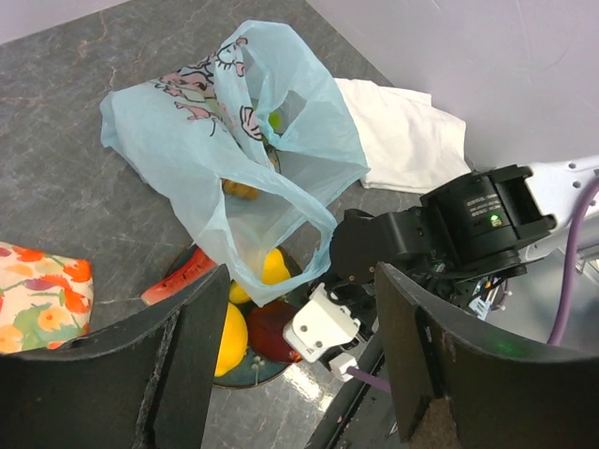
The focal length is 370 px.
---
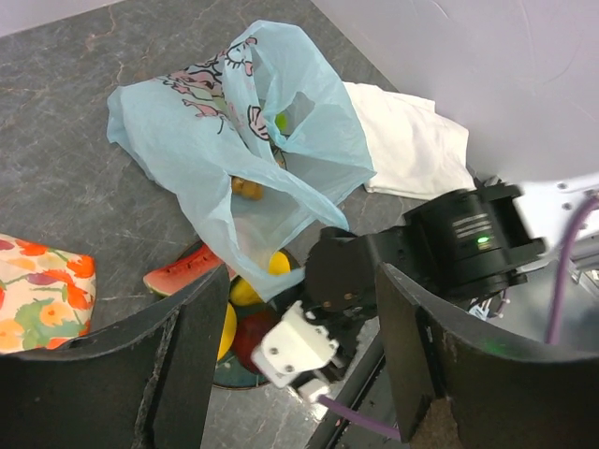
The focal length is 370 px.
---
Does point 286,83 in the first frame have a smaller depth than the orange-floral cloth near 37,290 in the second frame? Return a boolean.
false

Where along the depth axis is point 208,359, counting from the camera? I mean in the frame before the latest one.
4.7 inches

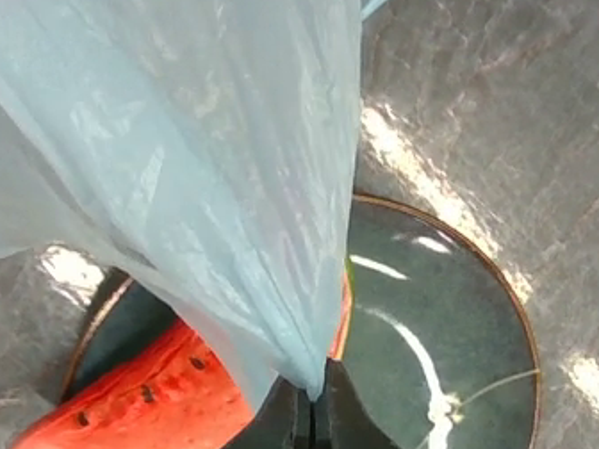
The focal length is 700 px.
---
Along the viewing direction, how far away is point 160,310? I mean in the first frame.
3.8 inches

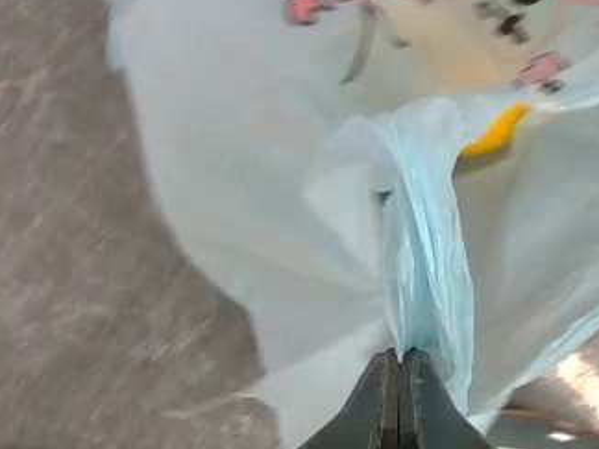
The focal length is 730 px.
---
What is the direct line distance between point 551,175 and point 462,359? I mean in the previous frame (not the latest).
3.7 inches

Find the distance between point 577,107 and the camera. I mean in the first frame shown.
27.6 inches

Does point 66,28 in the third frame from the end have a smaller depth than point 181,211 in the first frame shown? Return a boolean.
false

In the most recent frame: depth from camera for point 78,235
17.6 inches

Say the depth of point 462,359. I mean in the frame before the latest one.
12.4 inches

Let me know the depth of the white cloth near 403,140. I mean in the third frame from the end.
29.9 inches

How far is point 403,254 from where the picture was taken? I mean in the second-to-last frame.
11.7 inches

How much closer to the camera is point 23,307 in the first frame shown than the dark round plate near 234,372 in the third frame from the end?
2.9 inches

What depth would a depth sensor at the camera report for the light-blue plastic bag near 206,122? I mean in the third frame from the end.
15.7 inches

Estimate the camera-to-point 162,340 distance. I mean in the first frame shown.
3.2 inches

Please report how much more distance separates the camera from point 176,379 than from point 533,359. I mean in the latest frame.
5.3 inches

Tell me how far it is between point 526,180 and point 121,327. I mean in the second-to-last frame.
7.4 inches

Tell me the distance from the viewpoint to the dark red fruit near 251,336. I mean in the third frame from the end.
17.4 inches

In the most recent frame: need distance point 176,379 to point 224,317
1.8 inches

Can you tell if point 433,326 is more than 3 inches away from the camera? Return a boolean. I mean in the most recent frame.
true

